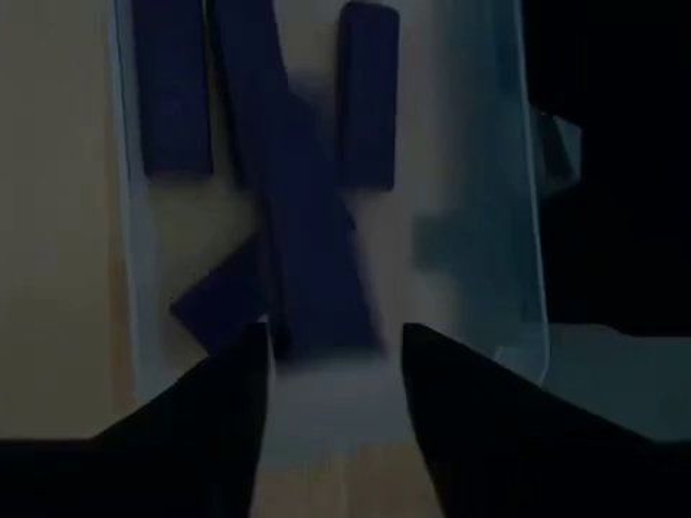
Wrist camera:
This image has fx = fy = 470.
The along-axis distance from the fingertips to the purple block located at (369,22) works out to 12 cm.
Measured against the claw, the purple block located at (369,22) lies right.
